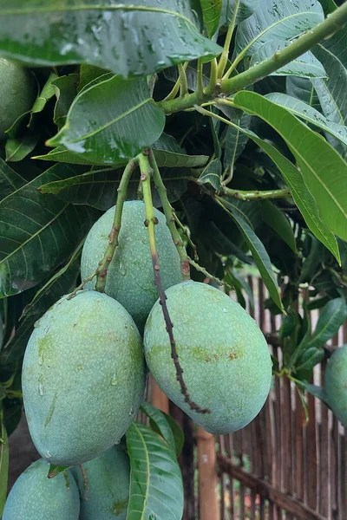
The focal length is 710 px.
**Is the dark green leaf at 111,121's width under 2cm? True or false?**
False.

